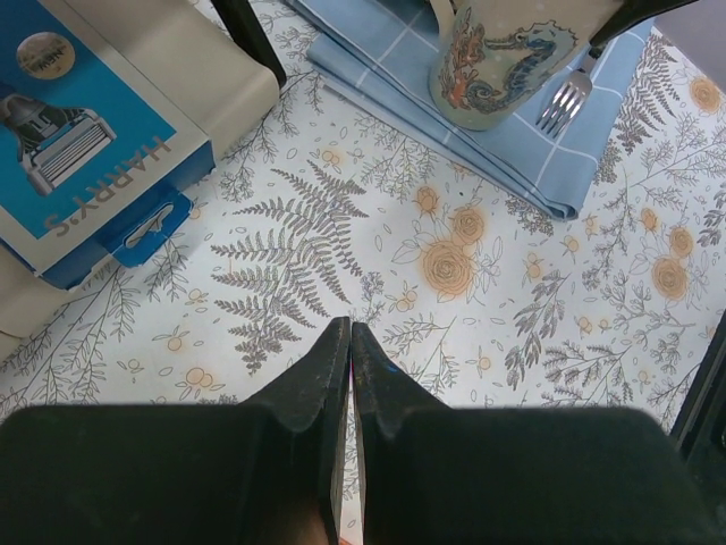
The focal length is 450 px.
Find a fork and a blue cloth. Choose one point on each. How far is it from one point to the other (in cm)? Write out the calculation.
Fork: at (568, 101), depth ≈ 39.2 cm
Blue cloth: at (377, 48), depth ≈ 35.9 cm
Offset in the image plane ≈ 17.5 cm
Depth offset = 39.2 − 35.9 = 3.3 cm
Distance = √(offset in the image plane² + depth offset²) = √(17.5² + 3.3²) = 17.8 cm
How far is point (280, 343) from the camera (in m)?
0.300
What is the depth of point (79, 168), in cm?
22.9
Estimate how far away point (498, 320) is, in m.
0.345
